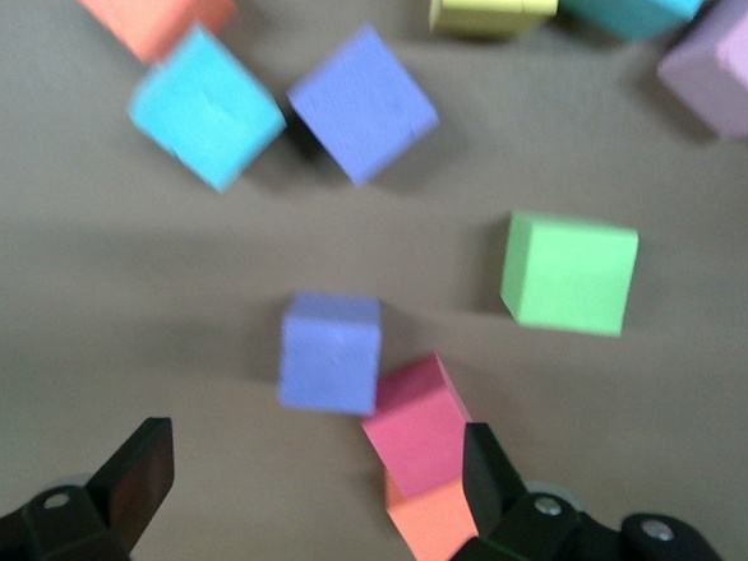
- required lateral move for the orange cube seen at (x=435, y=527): Right.
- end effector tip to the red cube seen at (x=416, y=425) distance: 16 centimeters.
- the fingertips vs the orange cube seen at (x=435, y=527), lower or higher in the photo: Higher.
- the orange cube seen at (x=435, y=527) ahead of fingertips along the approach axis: 15 centimeters.
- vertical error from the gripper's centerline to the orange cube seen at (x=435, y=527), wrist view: 13 centimeters down.
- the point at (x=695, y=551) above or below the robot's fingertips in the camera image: Below.
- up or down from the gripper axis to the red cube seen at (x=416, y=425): Down.
